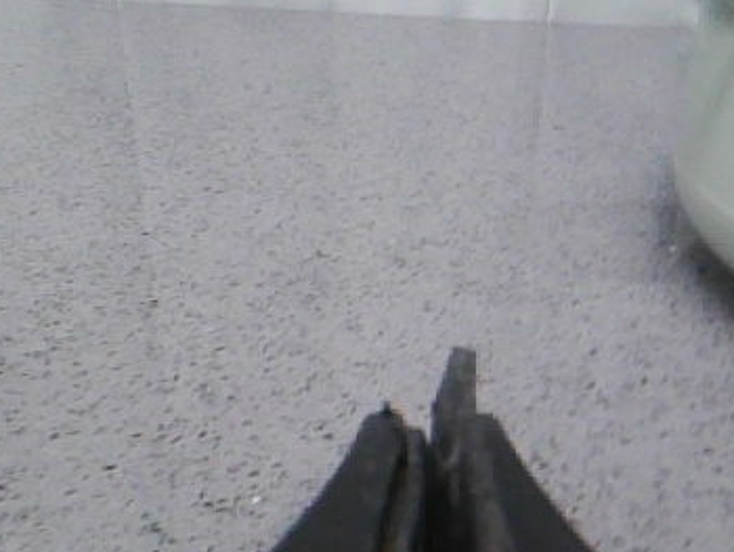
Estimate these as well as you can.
- depth of point column 489, row 189 (centimetres): 44.1
- further back: point column 468, row 385 or point column 187, row 137: point column 187, row 137
- point column 621, row 177 depth value (centimetres): 46.0
- point column 145, row 422 camera distance (centimetres): 28.0
- farther target (point column 389, row 504, point column 433, row 389): point column 433, row 389
